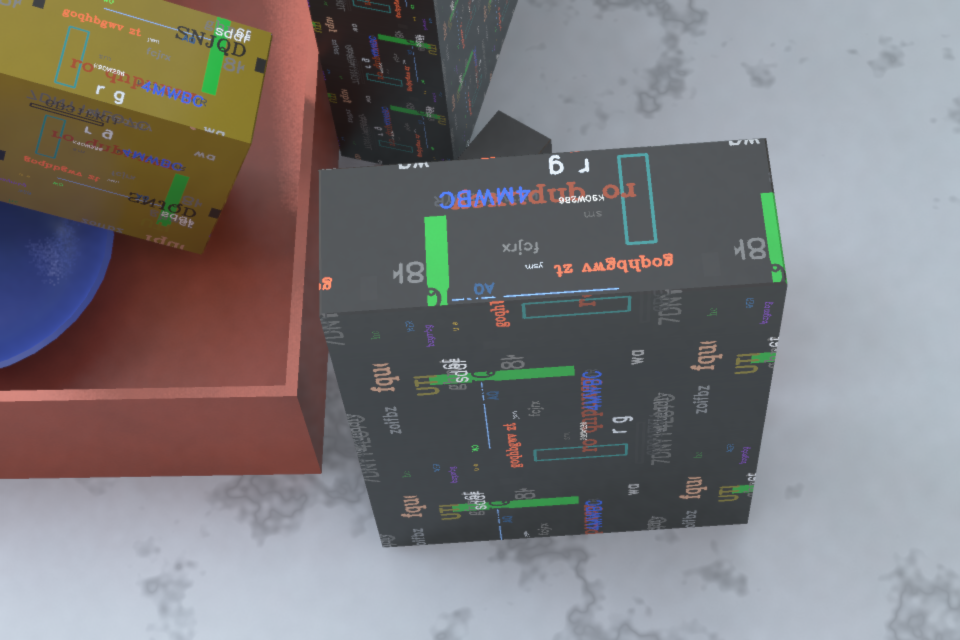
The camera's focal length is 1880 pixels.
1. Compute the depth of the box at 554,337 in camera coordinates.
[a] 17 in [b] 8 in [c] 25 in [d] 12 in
c
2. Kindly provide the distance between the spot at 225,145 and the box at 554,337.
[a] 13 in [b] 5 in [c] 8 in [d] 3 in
c
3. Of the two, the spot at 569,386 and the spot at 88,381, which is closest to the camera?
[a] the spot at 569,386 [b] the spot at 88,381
a
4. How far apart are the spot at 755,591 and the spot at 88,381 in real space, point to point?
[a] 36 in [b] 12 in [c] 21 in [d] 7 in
b
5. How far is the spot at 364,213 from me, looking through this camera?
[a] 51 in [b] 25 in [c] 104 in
b
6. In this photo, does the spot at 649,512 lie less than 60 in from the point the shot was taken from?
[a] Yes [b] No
a
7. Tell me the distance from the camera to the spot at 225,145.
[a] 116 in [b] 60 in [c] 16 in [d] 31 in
d
